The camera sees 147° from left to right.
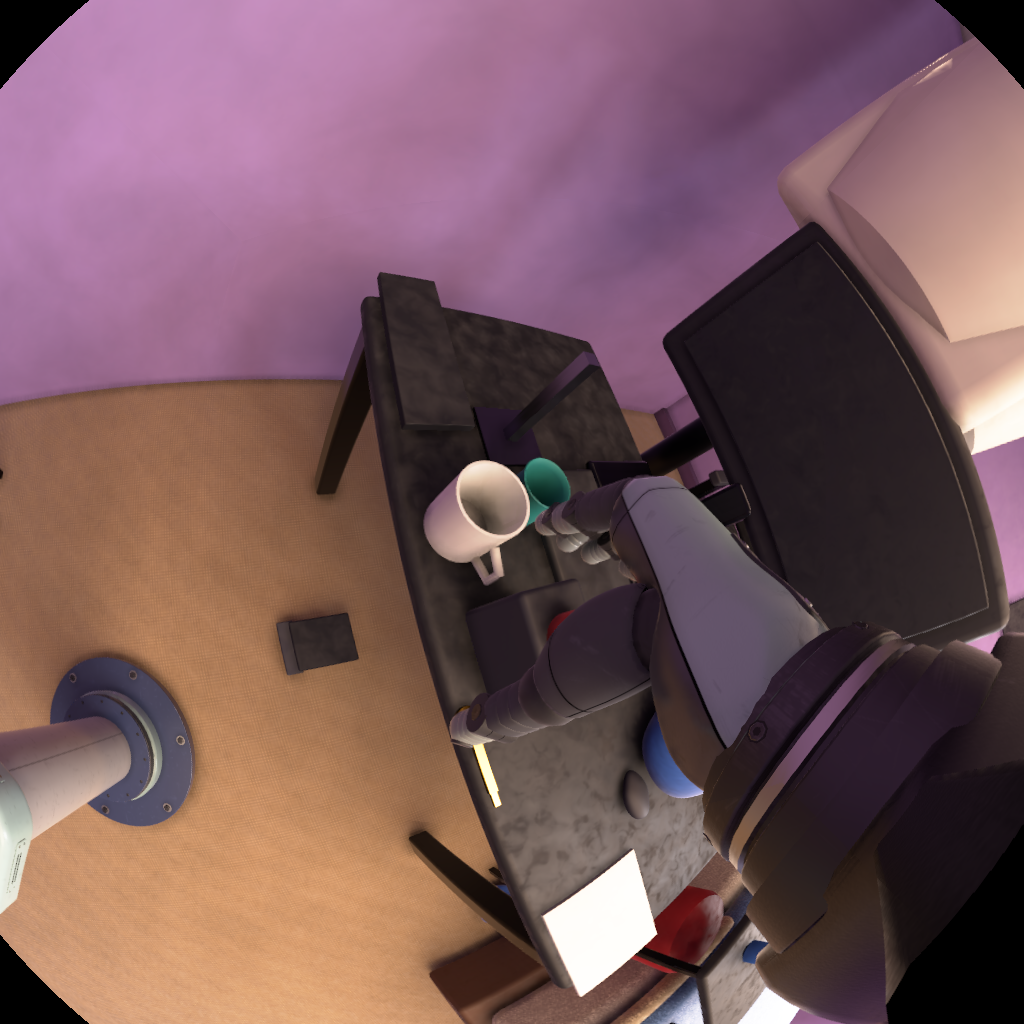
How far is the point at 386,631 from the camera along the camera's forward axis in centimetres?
116.7

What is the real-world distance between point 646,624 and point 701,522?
34 mm

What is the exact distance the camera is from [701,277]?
132.4 centimetres

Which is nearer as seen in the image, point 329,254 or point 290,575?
point 329,254

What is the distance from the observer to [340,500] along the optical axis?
4.069ft

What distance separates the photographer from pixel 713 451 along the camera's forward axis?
2.318m

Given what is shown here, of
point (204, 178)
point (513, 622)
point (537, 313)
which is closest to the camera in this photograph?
point (513, 622)

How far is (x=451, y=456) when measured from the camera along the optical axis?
59.8 centimetres

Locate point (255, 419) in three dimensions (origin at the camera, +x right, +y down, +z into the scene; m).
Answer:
(-0.882, -0.318, 1.157)

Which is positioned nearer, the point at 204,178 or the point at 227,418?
the point at 204,178

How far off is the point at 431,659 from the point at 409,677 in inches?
30.59

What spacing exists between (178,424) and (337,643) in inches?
35.75

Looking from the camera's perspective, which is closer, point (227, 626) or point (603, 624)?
point (603, 624)

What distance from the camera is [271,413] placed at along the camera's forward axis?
1.197 m

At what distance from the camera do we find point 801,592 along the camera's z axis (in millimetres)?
487

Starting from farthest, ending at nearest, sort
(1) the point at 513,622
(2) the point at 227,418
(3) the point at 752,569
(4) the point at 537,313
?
(4) the point at 537,313
(2) the point at 227,418
(1) the point at 513,622
(3) the point at 752,569

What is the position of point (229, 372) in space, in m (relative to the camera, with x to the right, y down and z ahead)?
(-0.995, -0.491, 1.106)

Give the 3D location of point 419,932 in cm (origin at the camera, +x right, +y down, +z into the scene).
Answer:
(-30.1, 136.7, 75.6)

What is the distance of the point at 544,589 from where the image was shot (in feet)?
1.393

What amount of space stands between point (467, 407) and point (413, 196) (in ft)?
2.217

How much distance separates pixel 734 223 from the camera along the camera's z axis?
1033 mm

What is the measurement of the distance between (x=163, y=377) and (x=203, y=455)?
1.182ft

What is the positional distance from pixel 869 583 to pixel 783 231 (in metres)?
1.518
